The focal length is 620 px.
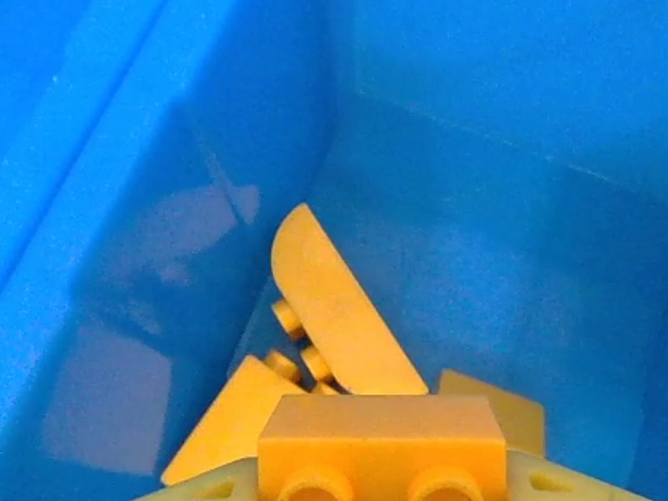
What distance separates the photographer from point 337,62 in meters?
0.190

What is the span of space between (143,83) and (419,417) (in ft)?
0.230

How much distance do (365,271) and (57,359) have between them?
0.401 feet

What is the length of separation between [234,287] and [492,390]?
0.264 ft

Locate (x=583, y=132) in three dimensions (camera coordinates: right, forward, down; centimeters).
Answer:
(7.9, 19.3, -3.8)

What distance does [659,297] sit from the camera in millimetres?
199

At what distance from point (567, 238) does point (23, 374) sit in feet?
0.564

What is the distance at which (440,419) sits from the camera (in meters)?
0.085

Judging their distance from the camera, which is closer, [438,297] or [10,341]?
[10,341]

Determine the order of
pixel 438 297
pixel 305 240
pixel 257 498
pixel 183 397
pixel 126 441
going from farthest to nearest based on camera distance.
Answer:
pixel 438 297
pixel 305 240
pixel 183 397
pixel 126 441
pixel 257 498

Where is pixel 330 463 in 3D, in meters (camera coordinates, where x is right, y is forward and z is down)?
(0.000, 0.079, 0.027)

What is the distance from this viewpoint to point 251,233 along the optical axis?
0.167 metres

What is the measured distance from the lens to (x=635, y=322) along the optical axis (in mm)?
197

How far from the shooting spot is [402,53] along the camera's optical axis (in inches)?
7.58

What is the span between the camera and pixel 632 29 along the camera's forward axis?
147mm

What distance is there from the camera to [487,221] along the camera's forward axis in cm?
21.1

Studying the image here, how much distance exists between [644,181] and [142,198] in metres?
0.168

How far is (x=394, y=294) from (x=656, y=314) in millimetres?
87

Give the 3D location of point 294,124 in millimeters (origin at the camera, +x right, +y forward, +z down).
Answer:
(-11, 169, -34)

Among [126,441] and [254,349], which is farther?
[254,349]

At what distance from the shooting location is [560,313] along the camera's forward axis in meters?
0.200

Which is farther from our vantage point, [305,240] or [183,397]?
[305,240]

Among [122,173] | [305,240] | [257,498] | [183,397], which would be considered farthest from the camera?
[305,240]
